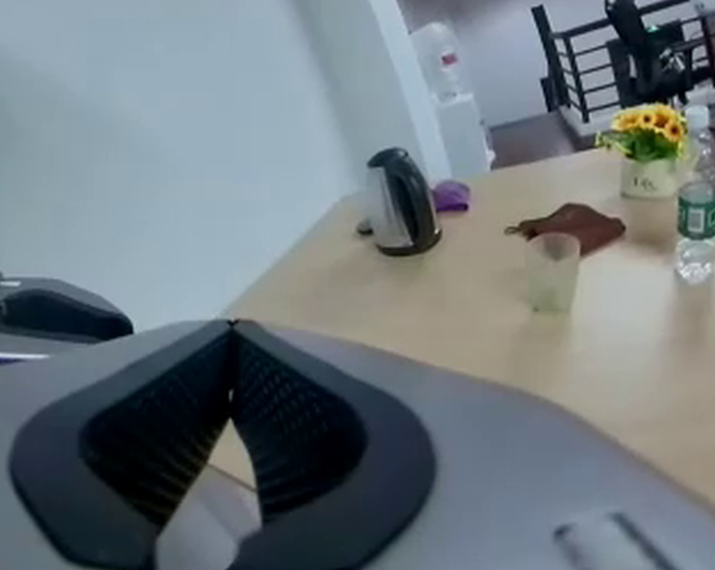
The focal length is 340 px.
Input: Would you say the translucent cup at pixel (553, 268) lies more than 93 cm from where the camera is? Yes or no?
Output: No
Input: Tell me how far into the scene the surface at (175, 424) sits, measured from the camera.
Output: The surface at (175, 424) sits about 8.7 cm away.
Input: Give me the range from the camera to the surface at (422, 42).
Output: Close to 172.7 cm.
Input: Is the surface at (289, 232) nearer the camera than the surface at (404, 129), or is it the reverse?
Output: The closer one is the surface at (289, 232).
Input: Quick one: depth of the surface at (544, 172)?
Output: I'd estimate 92.2 cm.
Input: Estimate how far from the lens the surface at (541, 186) is.
Output: 86.9 cm.
Input: How far back from the lens is the surface at (200, 3)?
Output: The camera is 64.6 cm from the surface at (200, 3).
